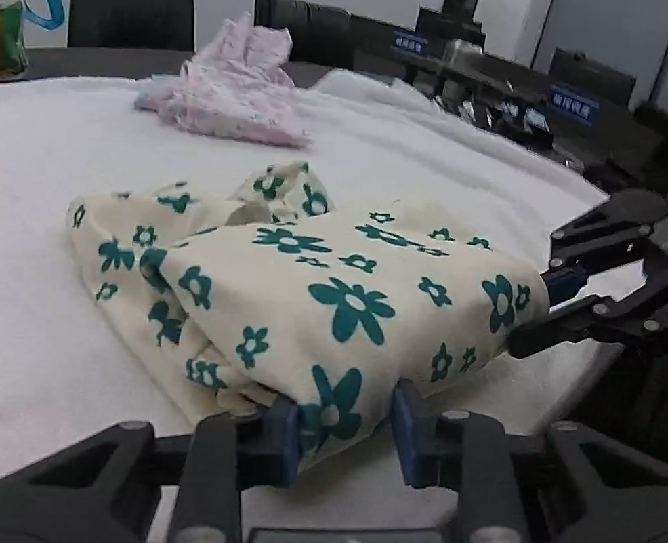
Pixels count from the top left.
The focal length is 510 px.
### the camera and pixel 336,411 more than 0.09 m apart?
yes

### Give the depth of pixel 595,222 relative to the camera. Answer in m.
0.279 m

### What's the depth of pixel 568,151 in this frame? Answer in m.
1.196 m

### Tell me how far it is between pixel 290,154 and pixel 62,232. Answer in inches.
11.7 in

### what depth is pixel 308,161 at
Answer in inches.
21.3 in

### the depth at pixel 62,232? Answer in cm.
29.3 cm

